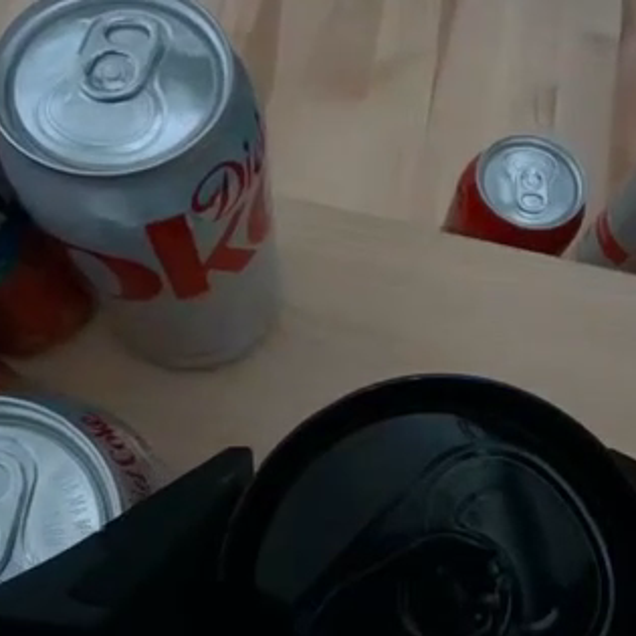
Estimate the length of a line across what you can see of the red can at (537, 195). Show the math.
Physical span ≈ 6.1 cm
Edge pixels: (461, 177), (584, 206)
Apparent span = √((584 − 461)² + (206 − 177)²) = 126 px
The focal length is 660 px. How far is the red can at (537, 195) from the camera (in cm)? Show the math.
Distance from the camera = focal length × physical span / apparent span = 660 × 6.1 / 126 = 32.0 cm
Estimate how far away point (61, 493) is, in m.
0.113
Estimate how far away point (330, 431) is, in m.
0.083
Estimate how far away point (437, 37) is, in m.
0.489
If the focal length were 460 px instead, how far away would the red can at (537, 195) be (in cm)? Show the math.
Distance from the camera = focal length × physical span / apparent span = 460 × 6.1 / 126 = 22.3 cm
